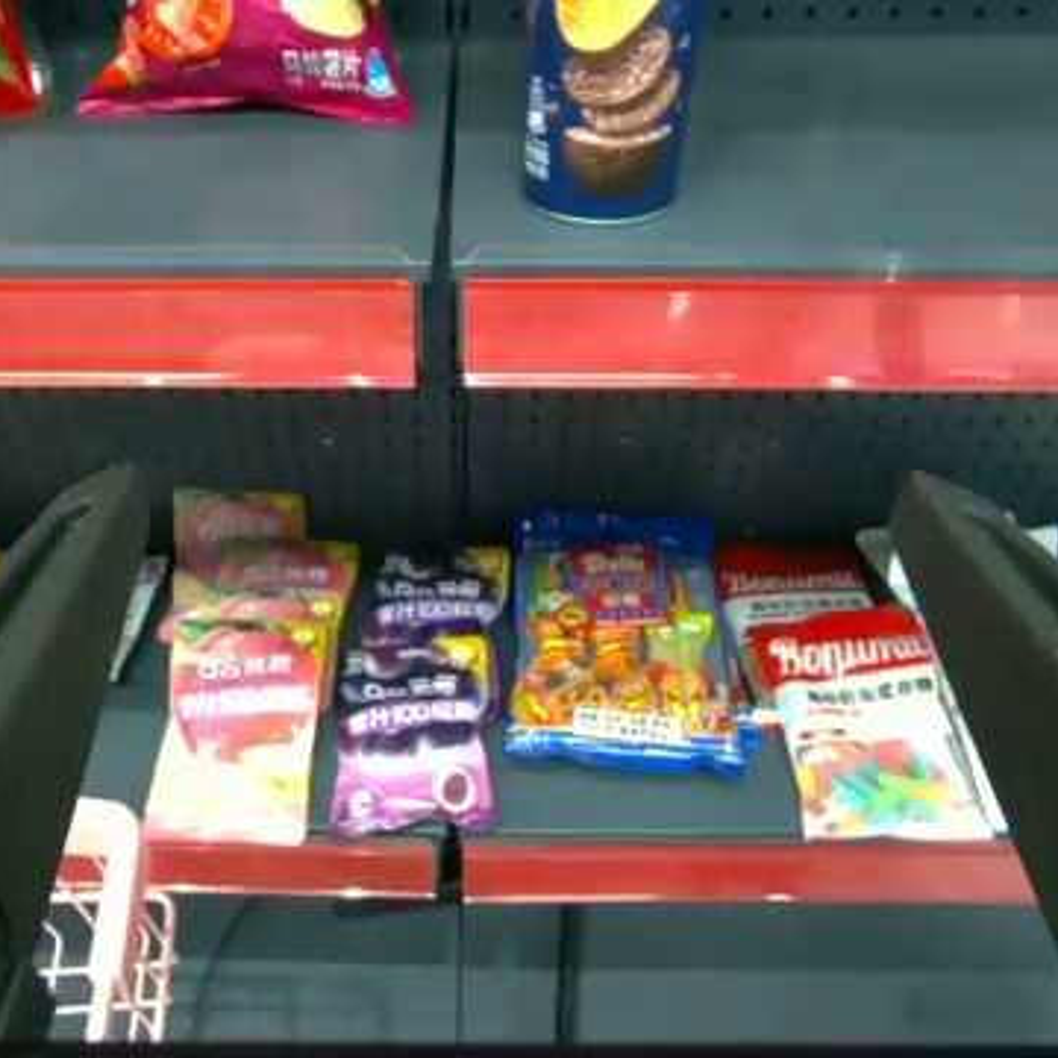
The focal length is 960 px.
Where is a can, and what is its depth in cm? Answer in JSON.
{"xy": [609, 45], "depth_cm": 33.8}
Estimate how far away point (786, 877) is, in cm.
63.6
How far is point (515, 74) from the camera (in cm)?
50.5
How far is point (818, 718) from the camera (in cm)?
66.2
